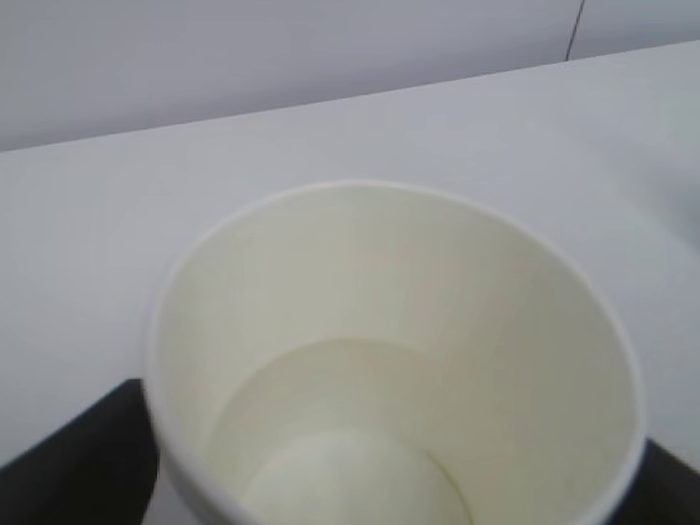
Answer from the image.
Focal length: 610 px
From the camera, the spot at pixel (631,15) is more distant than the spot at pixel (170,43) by 0.142 m.
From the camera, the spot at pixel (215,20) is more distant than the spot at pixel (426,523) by 0.148 m.
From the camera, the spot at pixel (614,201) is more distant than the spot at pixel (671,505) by 0.199 m.
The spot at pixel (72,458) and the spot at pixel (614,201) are 0.256 m apart.
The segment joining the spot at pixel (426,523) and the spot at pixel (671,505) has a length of 0.081 m.
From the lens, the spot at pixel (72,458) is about 0.088 m away.
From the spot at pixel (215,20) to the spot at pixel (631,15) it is 0.306 m.
